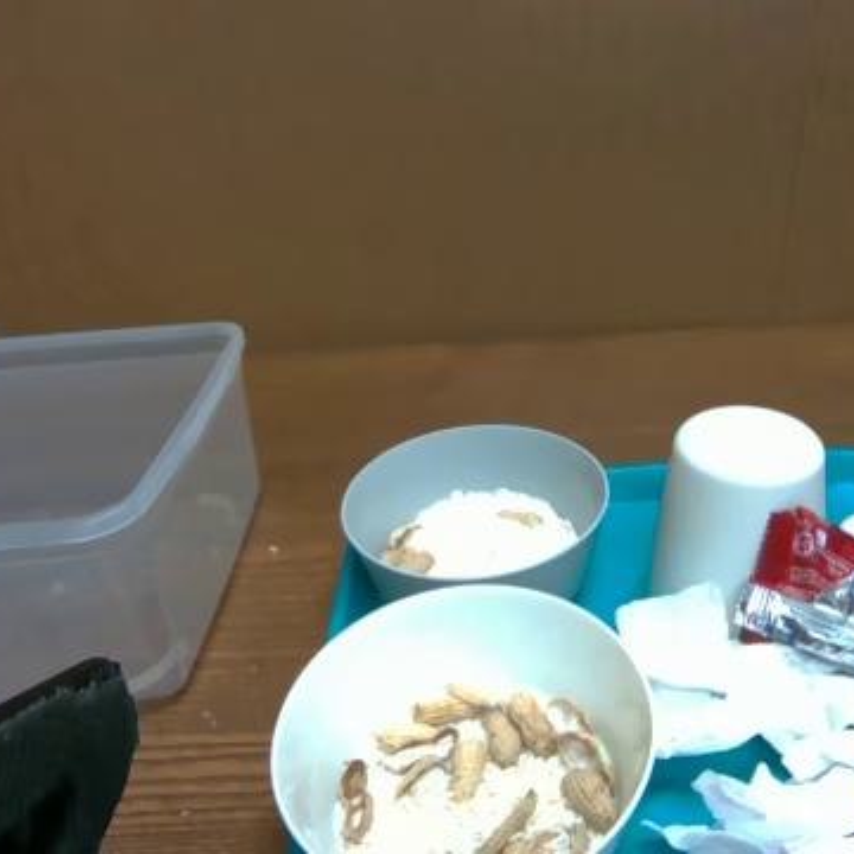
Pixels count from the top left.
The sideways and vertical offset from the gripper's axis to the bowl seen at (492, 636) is 0.3 cm left and 12.8 cm down.
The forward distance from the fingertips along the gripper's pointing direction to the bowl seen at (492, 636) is 15.8 cm.
